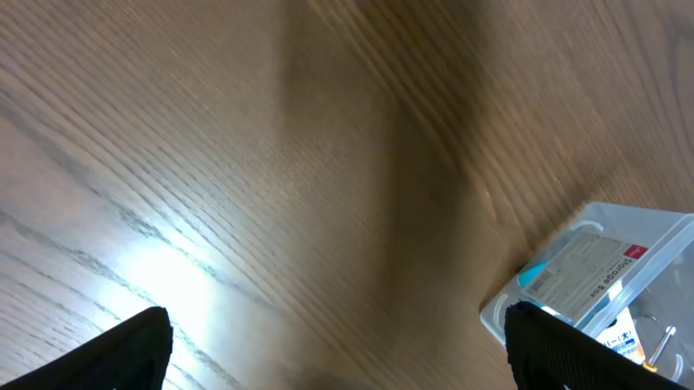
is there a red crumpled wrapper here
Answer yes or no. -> No
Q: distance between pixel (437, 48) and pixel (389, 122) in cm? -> About 7.0 centimeters
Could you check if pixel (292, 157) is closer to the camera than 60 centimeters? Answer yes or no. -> Yes
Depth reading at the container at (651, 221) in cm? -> About 27.3 centimeters
